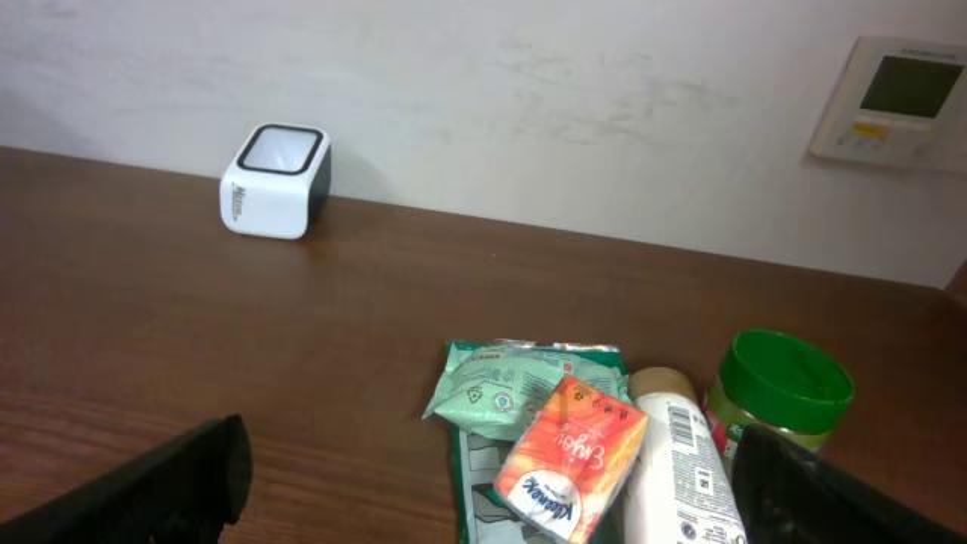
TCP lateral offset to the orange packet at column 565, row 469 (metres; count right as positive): 0.04
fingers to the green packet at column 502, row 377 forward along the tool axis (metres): 0.18
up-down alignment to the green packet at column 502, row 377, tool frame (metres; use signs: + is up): -0.12
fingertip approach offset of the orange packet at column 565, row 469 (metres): 0.11
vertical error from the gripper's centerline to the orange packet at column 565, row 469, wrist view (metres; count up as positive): -0.12
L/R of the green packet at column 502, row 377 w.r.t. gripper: right
